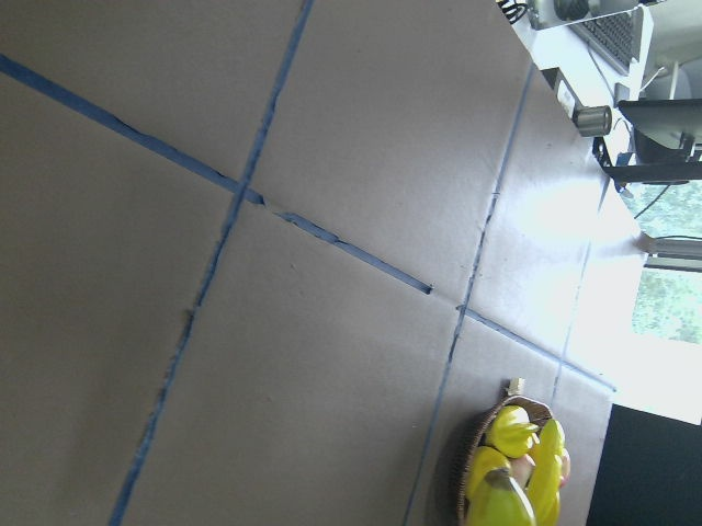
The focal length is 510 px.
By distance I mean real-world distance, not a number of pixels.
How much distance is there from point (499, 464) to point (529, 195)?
410mm

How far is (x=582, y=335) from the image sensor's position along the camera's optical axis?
1.056 metres

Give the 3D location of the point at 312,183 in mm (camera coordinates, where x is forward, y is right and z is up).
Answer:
(482, -37, 78)

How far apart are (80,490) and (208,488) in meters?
0.107

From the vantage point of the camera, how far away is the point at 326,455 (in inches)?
20.90

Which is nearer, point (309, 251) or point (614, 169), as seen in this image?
point (309, 251)

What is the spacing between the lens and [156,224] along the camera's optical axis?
1.232ft

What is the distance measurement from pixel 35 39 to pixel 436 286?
48.2 centimetres

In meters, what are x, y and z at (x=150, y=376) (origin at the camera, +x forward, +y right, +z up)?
(0.384, -0.151, -0.083)

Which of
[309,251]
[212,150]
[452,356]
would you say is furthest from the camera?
[452,356]

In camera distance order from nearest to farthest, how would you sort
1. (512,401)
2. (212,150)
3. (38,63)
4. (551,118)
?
(38,63)
(212,150)
(512,401)
(551,118)

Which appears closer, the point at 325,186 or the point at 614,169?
the point at 325,186

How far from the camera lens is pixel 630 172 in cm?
116.9

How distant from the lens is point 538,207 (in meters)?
0.843

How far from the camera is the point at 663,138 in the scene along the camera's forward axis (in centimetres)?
114.3

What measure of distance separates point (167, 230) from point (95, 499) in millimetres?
199

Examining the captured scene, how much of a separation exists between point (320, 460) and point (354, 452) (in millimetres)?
52

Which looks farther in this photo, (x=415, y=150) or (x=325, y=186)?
(x=415, y=150)

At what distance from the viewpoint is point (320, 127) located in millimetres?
483

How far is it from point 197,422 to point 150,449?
0.135 feet

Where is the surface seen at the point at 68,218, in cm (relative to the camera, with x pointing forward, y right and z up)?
(33.3, -18.5, 3.1)

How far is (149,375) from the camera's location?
0.383 m

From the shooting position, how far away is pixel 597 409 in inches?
46.24
